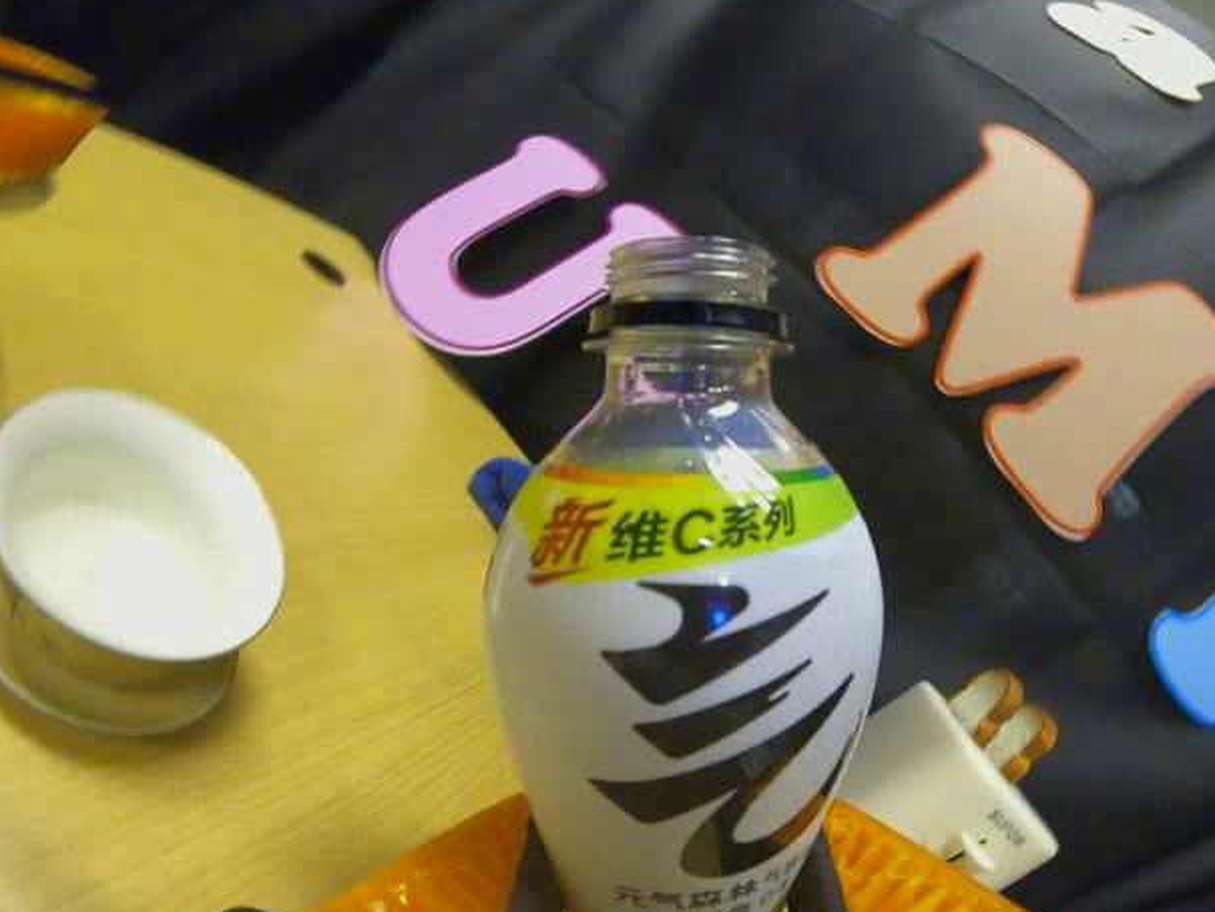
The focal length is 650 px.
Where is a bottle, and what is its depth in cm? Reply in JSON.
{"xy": [683, 599], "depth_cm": 7.6}
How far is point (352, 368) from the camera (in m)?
0.491
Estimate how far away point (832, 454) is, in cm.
62.6
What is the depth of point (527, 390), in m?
0.727
